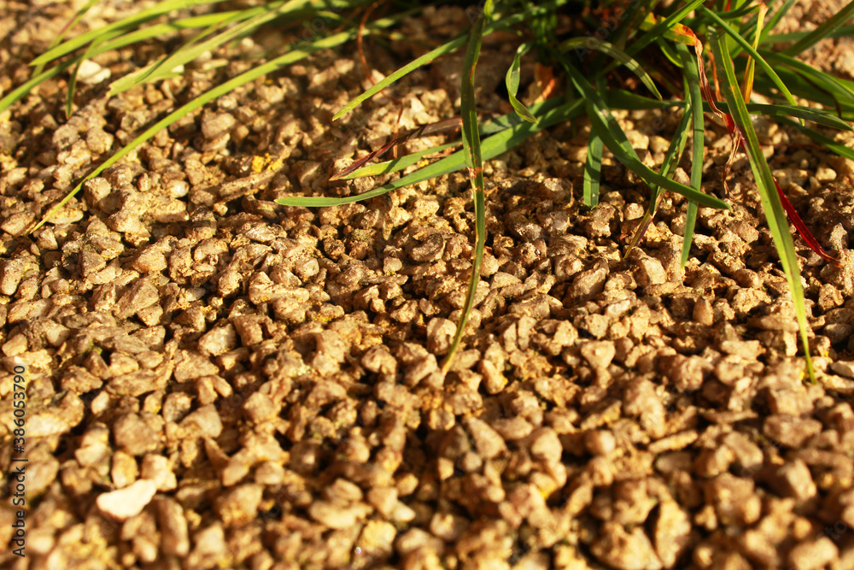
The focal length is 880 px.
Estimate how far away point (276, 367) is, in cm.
17.7
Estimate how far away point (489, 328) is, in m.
0.185
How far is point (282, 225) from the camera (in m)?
0.211
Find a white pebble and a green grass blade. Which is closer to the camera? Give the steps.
White pebble: at (127, 499), depth ≈ 16.1 cm
Green grass blade: at (219, 91), depth ≈ 23.0 cm
Depths: 16.1 < 23.0
Closer to the camera: white pebble
